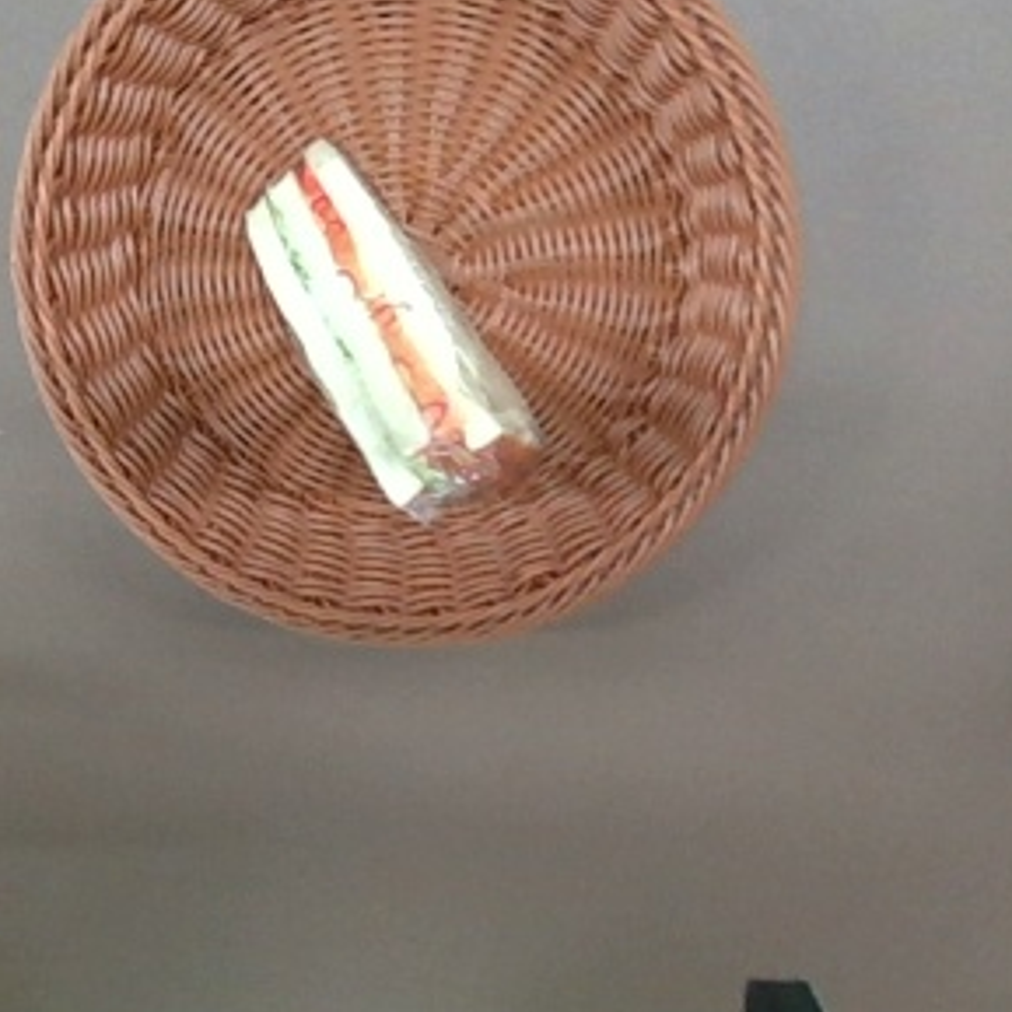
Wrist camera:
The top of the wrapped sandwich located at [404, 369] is 5.0 in above the table.
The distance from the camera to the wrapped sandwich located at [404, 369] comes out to 18.6 in.
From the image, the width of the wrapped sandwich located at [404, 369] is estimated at 2.1 in.
